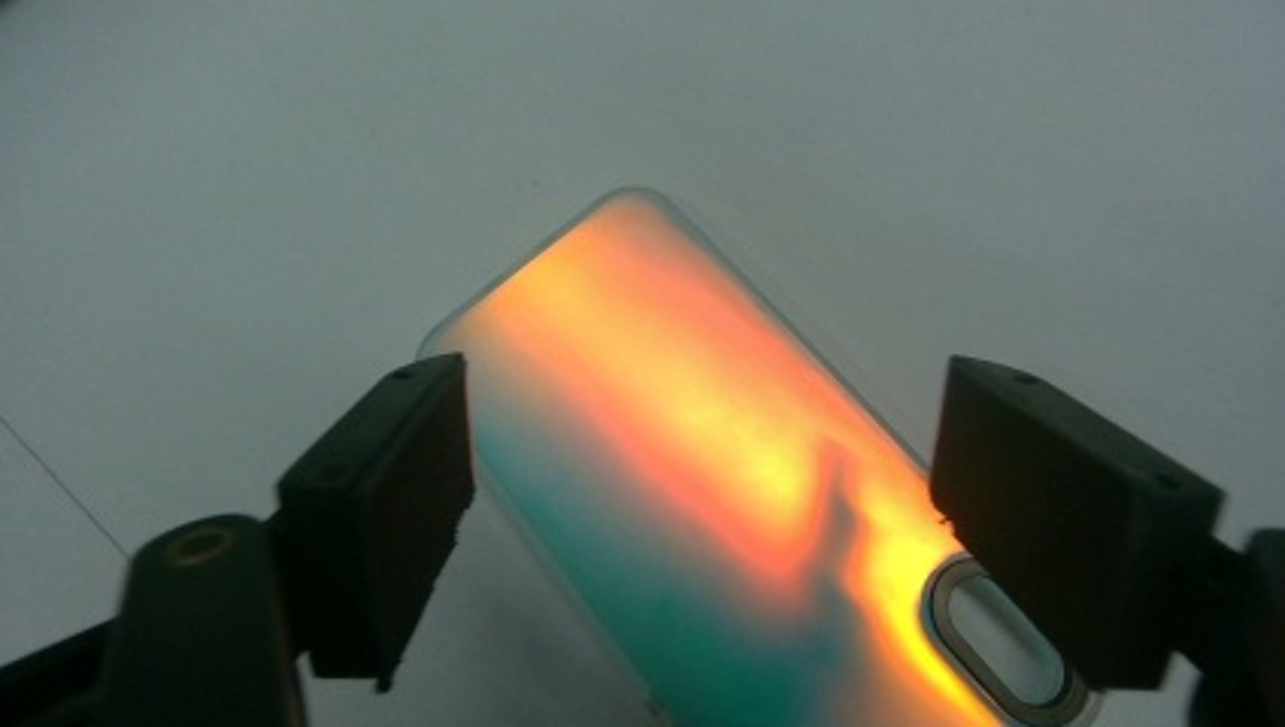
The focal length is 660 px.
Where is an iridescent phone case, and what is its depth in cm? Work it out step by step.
Position in the image: (710, 489)
Endpoints: (594, 620), (869, 411)
Span in pixels = √((869 − 594)² + (620 − 411)²) = 345 px
Physical span ≈ 7.6 cm
Depth = focal length × physical span / span in pixels = 660 × 7.6 / 345 = 14.5 cm
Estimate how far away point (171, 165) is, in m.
0.183
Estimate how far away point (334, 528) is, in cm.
6.4
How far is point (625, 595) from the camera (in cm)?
14.1
